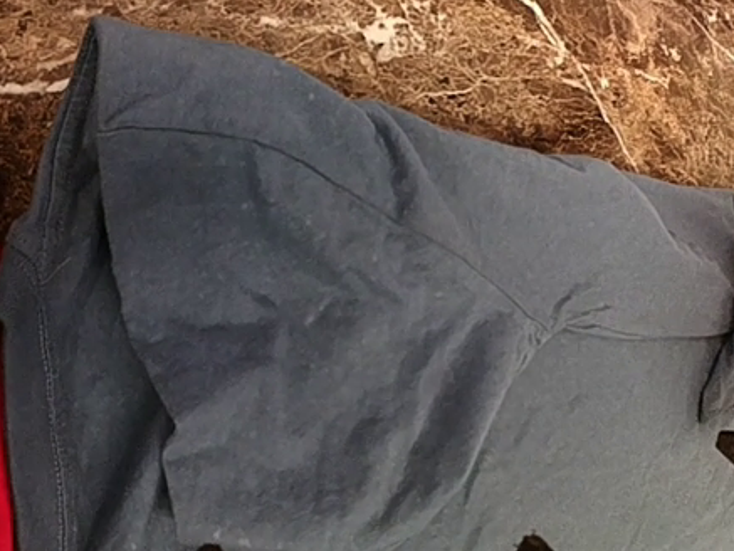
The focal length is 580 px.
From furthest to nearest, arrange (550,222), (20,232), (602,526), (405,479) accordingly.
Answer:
1. (602,526)
2. (550,222)
3. (405,479)
4. (20,232)

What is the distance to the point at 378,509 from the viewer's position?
221 mm

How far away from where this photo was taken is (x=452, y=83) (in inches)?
10.69

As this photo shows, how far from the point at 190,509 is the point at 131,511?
0.069 ft

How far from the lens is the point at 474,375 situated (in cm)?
24.9

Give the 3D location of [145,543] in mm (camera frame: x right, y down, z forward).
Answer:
(-79, 96, 181)

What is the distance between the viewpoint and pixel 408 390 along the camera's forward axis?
23.9 cm

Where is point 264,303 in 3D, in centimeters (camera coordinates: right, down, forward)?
(-3.8, 1.0, 21.0)

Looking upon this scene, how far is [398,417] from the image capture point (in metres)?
0.235

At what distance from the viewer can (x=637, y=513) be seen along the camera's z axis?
1.065 ft

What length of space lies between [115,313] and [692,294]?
1.158 ft

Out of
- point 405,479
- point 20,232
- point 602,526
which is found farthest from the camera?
point 602,526

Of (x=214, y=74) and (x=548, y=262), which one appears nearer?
(x=214, y=74)

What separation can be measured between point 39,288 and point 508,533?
0.805 feet

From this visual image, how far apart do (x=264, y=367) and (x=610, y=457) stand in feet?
0.733

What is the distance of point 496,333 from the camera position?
26.1 cm

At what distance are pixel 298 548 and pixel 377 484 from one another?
0.135 feet

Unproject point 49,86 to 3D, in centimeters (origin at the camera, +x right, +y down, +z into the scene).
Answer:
(-11.9, -7.1, 18.6)

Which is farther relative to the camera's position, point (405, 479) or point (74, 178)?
point (405, 479)

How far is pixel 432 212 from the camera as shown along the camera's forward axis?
9.33 inches

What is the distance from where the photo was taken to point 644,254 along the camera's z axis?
32.3 cm

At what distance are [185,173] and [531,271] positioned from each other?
169 mm

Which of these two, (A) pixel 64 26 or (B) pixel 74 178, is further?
(A) pixel 64 26
